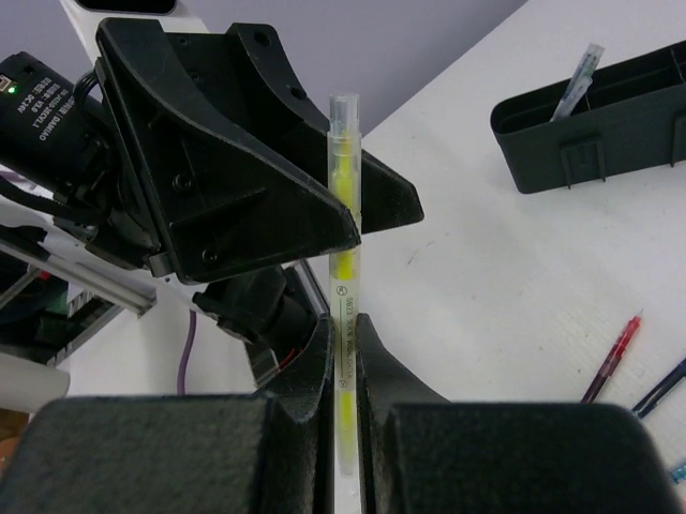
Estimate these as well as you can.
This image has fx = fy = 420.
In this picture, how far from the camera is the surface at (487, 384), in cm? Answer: 39.7
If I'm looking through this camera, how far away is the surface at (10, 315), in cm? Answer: 132.6
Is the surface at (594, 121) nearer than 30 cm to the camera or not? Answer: Nope
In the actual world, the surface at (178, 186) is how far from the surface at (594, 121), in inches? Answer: 14.8
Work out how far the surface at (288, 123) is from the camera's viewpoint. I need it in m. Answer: 0.168
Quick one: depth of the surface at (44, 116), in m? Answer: 0.204
